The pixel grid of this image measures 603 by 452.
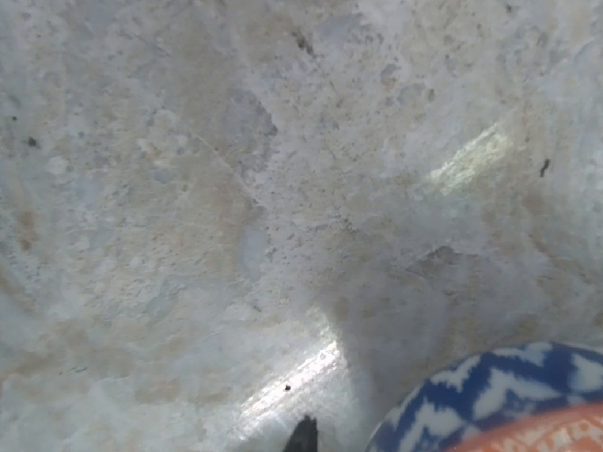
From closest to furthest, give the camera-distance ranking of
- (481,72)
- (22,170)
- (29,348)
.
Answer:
1. (481,72)
2. (22,170)
3. (29,348)

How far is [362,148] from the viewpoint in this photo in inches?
4.14

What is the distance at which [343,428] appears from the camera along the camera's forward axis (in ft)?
0.448

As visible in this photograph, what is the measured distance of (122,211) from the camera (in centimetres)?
12.2

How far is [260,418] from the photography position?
139 millimetres

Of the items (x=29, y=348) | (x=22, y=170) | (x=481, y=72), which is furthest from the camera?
(x=29, y=348)

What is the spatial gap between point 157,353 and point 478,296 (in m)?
0.105

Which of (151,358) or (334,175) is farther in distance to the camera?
(151,358)

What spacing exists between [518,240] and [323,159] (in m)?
0.062

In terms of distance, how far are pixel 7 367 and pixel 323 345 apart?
105mm

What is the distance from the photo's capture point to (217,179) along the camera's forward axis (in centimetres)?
11.4

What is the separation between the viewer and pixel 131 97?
0.111 metres

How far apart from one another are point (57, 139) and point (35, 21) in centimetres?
2.7

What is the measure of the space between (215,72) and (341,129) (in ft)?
0.115

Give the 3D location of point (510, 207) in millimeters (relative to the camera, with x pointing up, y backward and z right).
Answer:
(5, -104, 61)

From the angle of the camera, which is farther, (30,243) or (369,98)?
(30,243)

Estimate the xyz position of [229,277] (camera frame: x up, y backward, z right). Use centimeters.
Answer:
(-1.5, -12.4, -2.1)

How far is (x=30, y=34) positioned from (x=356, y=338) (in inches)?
4.62

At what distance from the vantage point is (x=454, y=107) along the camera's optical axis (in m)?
0.098

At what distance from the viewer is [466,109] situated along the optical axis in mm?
98

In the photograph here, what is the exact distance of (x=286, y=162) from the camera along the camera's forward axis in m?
0.110

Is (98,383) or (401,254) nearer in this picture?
(401,254)

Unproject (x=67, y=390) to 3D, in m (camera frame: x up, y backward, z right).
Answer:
(-0.052, -0.146, -0.077)
